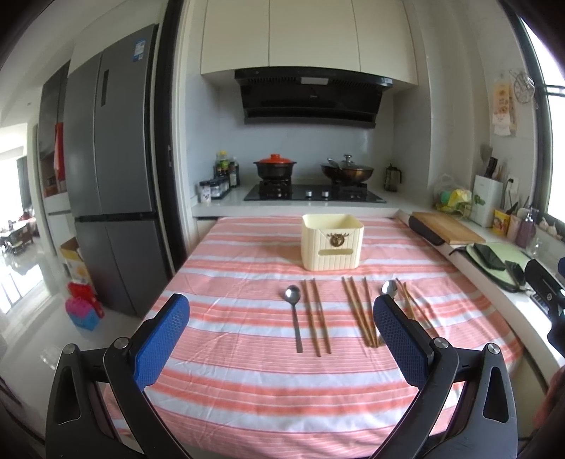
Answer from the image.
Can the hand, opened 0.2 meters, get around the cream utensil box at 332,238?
Yes
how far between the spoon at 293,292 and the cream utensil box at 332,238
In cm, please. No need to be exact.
About 17 centimeters
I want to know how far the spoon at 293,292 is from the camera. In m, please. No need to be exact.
About 0.50 meters
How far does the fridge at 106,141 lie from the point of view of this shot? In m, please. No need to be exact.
About 0.82 meters
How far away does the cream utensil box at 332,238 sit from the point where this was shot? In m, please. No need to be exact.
About 0.55 meters
